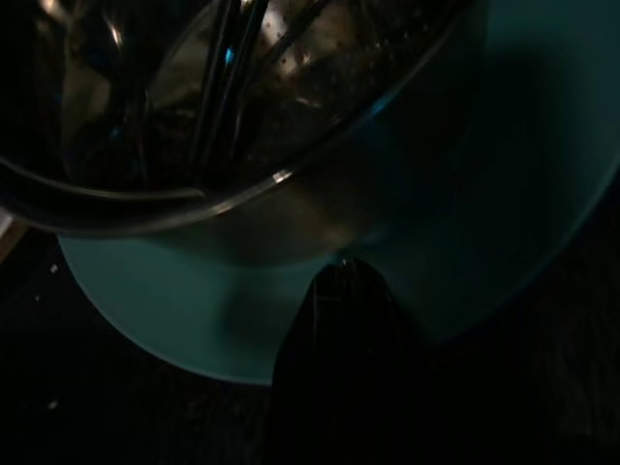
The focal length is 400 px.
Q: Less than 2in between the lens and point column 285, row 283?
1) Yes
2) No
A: 2
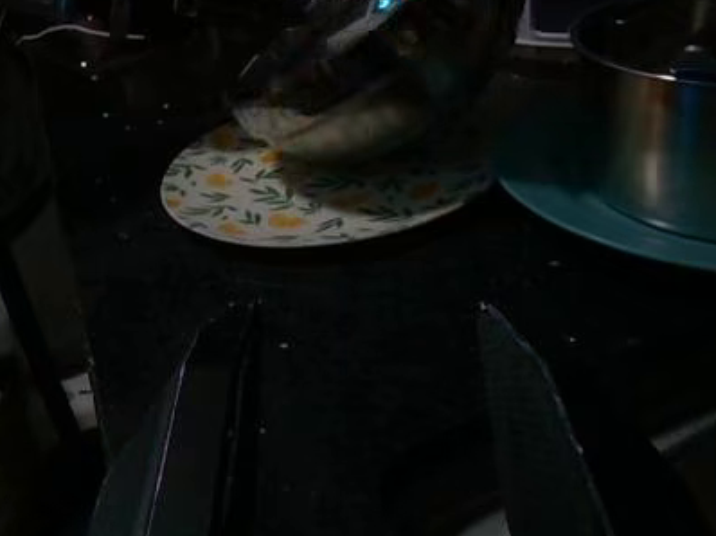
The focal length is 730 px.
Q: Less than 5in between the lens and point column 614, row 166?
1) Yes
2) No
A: 2
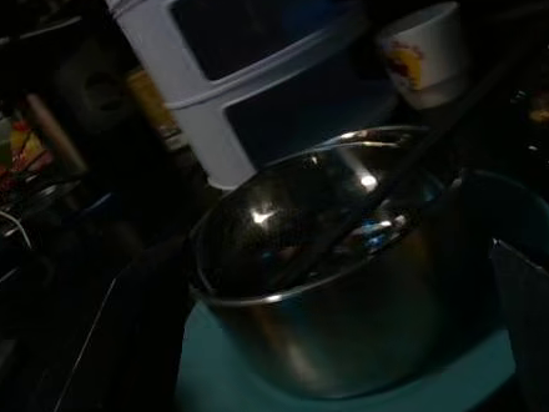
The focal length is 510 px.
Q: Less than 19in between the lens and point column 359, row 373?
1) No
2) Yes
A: 2
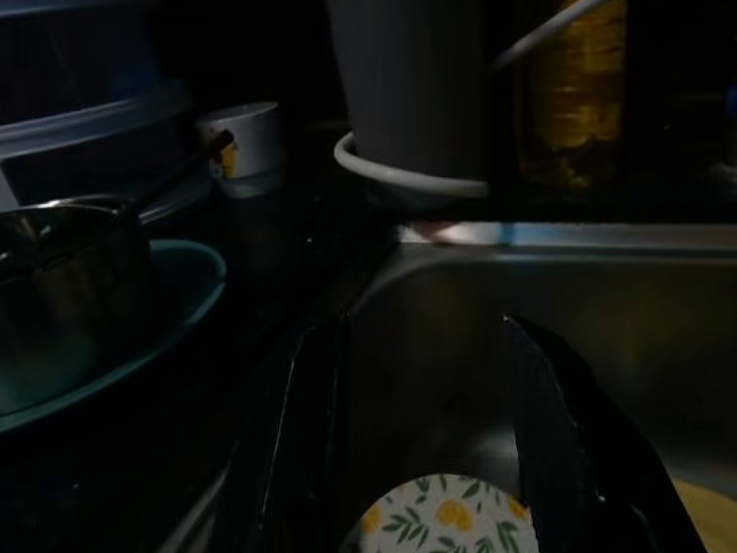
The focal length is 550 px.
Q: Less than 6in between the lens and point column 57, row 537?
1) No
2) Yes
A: 1
